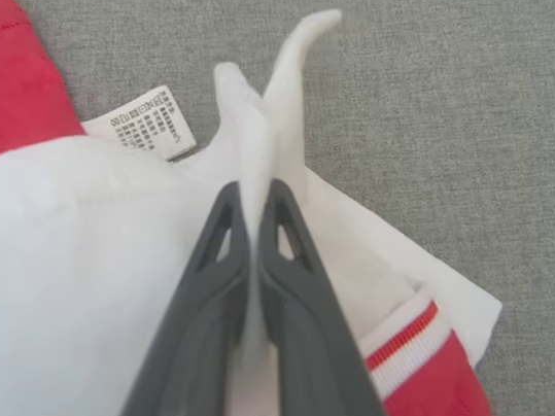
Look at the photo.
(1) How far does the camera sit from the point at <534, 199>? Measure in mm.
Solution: Somewhere near 165 mm.
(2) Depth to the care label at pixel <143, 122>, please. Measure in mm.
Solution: The depth is 171 mm.
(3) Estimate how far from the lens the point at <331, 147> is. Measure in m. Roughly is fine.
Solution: Close to 0.17 m.
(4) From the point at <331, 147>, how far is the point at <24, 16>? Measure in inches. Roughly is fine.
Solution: Approximately 5 in.
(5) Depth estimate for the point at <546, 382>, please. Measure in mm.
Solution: I'd say 154 mm.
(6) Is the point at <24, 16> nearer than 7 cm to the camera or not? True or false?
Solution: false
